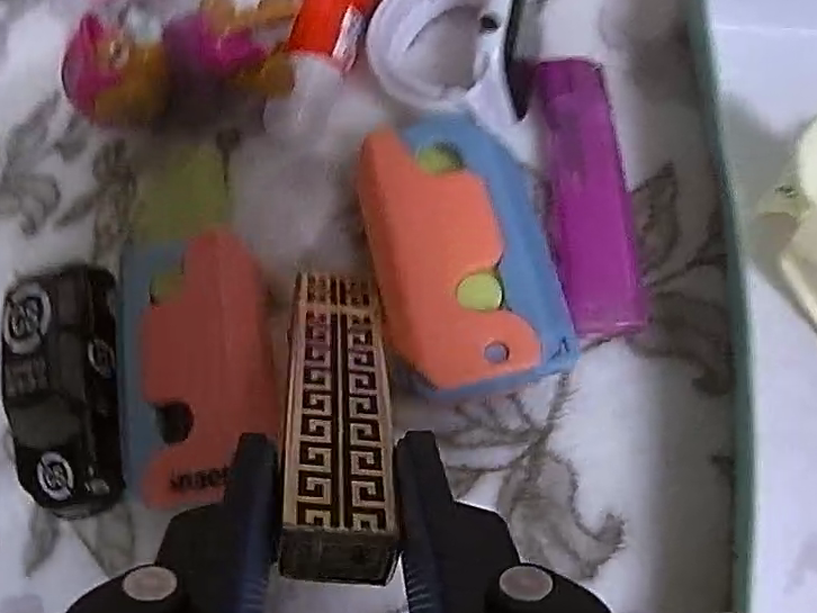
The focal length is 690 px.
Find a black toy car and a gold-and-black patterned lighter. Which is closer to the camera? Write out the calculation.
Black toy car: pixel (62, 390), depth ≈ 16.6 cm
Gold-and-black patterned lighter: pixel (340, 418), depth ≈ 12.4 cm
Compare the depths: 12.4 < 16.6
Closer: gold-and-black patterned lighter
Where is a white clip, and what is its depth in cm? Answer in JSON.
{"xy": [450, 30], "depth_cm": 20.6}
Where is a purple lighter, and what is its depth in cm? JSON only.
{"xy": [591, 199], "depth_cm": 16.4}
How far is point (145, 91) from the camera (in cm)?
20.1
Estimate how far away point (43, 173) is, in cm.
23.1
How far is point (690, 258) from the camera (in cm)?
15.9
